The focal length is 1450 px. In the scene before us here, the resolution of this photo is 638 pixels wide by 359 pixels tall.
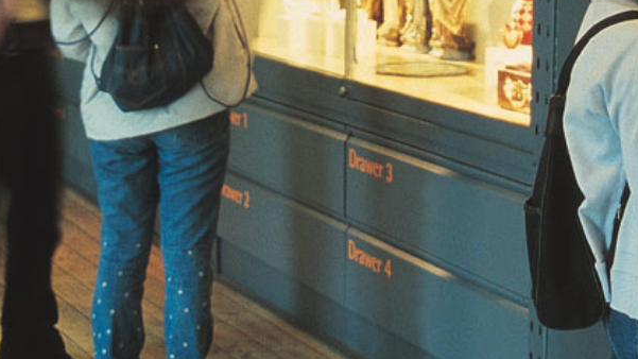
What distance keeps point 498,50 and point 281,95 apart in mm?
997

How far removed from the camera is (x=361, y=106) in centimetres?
411

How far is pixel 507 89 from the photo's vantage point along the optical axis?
3563 mm

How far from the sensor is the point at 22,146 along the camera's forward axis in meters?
4.03

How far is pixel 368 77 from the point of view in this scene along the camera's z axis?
164 inches

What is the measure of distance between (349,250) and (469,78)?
2.08 ft

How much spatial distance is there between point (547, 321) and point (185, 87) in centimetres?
137

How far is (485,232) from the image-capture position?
11.7 feet

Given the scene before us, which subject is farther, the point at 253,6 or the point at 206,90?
the point at 253,6

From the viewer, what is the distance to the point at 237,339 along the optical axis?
4542mm

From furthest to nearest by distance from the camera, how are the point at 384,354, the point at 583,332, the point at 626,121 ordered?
the point at 384,354 → the point at 583,332 → the point at 626,121

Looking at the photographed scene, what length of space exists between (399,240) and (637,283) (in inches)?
72.2

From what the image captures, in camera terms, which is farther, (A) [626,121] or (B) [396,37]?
(B) [396,37]

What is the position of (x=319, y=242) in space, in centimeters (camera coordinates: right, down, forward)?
(0, 19, 442)

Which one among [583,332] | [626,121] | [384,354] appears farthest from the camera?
[384,354]

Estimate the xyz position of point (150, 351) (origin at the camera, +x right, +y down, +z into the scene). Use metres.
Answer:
(-0.51, 0.52, 4.45)

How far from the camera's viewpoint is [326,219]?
438 cm

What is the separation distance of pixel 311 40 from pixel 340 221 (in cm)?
63

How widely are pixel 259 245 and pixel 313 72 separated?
716 mm

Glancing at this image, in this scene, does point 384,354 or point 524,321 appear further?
point 384,354

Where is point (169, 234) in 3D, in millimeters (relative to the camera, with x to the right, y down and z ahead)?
(-378, 138, 3683)

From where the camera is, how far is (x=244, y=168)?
484 centimetres

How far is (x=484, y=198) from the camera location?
3.55m
